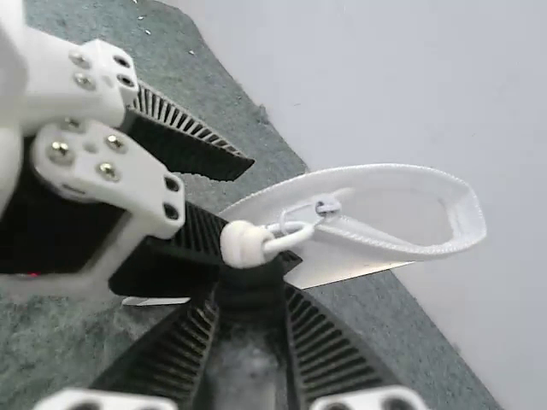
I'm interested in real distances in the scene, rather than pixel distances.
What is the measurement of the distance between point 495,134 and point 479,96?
0.143 feet

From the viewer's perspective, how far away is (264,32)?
571 mm

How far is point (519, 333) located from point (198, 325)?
1.414ft

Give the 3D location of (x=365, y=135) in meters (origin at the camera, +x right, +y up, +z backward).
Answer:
(0.107, 0.089, -0.492)

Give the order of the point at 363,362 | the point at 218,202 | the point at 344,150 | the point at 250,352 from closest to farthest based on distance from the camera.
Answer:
the point at 363,362
the point at 250,352
the point at 218,202
the point at 344,150

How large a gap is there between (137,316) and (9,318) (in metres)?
0.077

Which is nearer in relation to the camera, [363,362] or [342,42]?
[363,362]

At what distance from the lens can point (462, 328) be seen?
45.1 centimetres

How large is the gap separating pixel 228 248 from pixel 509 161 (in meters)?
0.380

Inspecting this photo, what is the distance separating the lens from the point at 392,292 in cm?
46.3

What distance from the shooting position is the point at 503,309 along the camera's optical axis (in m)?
0.423

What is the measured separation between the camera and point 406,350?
409mm

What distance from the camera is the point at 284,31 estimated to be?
1.797ft

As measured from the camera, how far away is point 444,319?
0.462 metres

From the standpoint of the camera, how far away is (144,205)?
0.113 meters

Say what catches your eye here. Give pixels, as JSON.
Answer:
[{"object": "slider", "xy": [325, 207]}]

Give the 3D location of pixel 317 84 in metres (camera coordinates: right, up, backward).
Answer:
(0.049, 0.164, -0.525)

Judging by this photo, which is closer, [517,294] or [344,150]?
[517,294]
